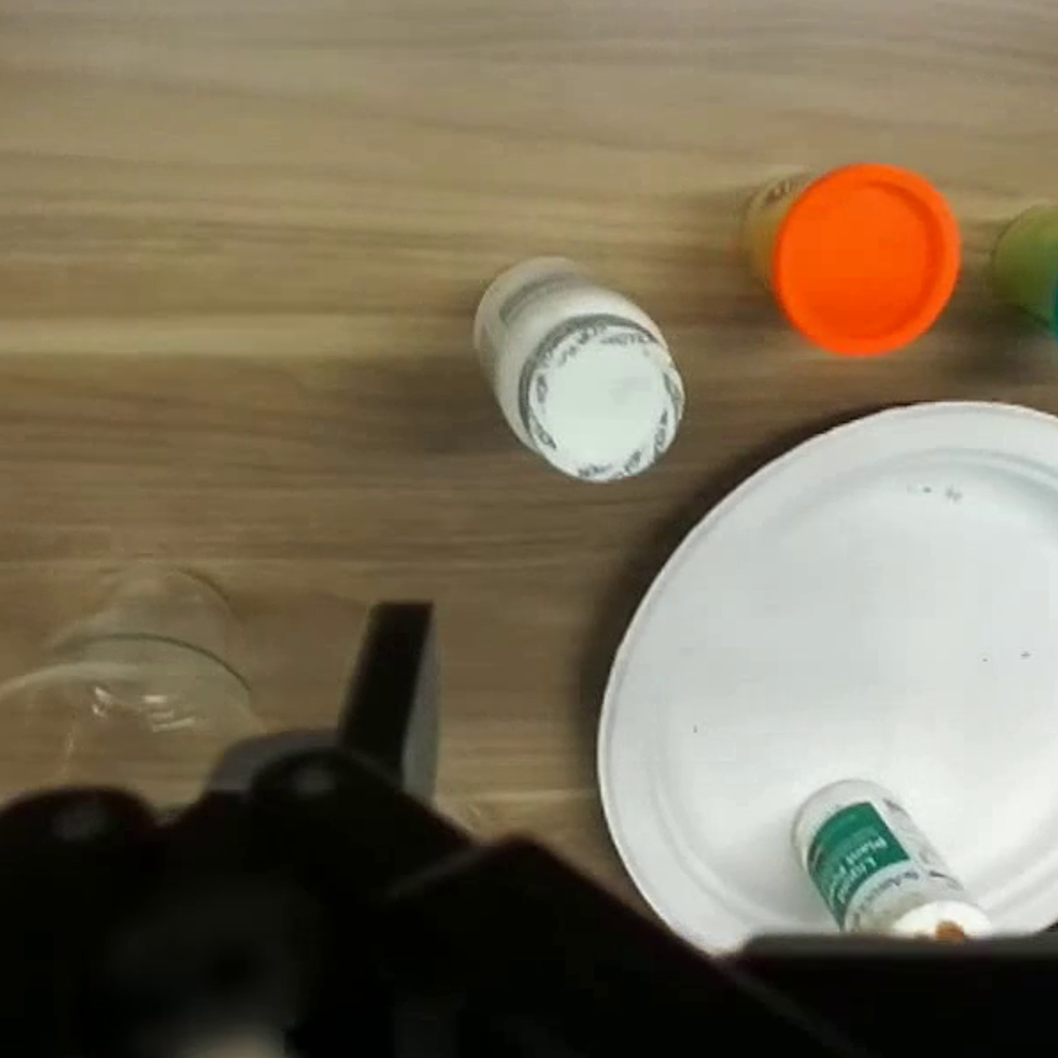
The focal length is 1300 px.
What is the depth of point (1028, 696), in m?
0.46
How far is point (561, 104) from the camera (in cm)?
37.8
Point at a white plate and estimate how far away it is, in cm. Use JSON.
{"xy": [881, 637], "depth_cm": 45.0}
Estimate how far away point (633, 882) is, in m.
0.47
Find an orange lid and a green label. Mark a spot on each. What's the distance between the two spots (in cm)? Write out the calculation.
Orange lid: pixel (865, 242), depth ≈ 35.0 cm
Green label: pixel (857, 850), depth ≈ 43.3 cm
Gap in the image plane ≈ 18.9 cm
Depth gap = 43.3 - 35.0 = 8.3 cm
Total distance = √(gap in the image plane² + depth gap²) = √(18.9² + 8.3²) = 20.6 cm
